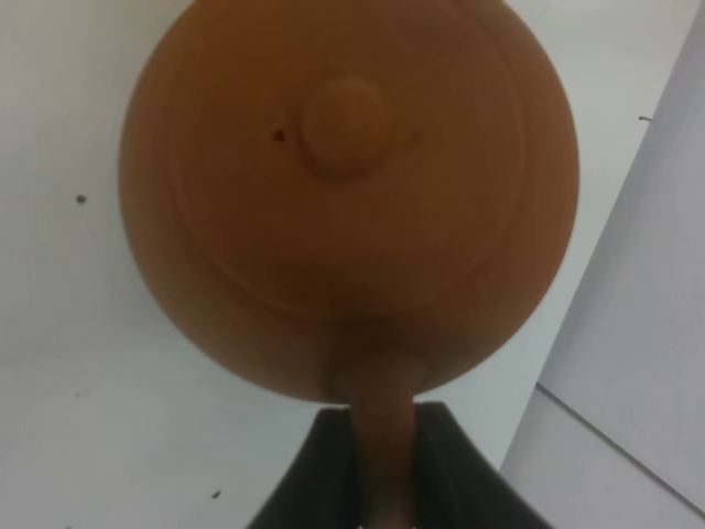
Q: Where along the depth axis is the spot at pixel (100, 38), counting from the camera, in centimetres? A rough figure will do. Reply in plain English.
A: The spot at pixel (100, 38) appears at a camera distance of 19 cm.
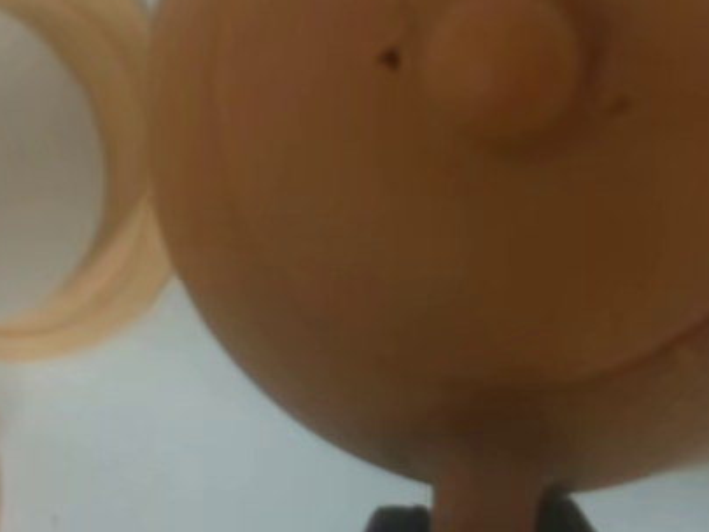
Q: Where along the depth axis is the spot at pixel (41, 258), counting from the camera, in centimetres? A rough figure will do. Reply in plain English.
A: The spot at pixel (41, 258) appears at a camera distance of 16 cm.
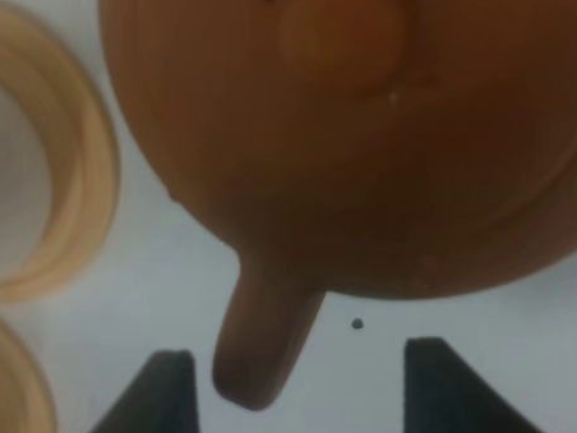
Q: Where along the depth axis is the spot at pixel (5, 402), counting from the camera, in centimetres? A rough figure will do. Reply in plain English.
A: The spot at pixel (5, 402) appears at a camera distance of 19 cm.
